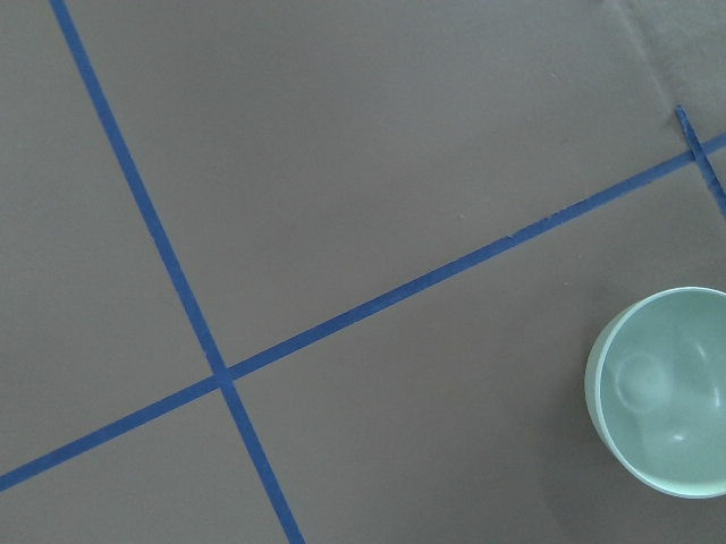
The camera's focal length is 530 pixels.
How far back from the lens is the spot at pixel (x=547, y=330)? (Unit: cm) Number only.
39.4

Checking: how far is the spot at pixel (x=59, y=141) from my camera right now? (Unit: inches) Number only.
15.0

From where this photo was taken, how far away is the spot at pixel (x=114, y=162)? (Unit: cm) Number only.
38.3

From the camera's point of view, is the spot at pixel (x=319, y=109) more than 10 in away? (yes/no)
yes

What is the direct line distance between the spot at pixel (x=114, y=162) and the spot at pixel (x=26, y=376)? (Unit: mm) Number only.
163

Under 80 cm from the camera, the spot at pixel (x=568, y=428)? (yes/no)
yes

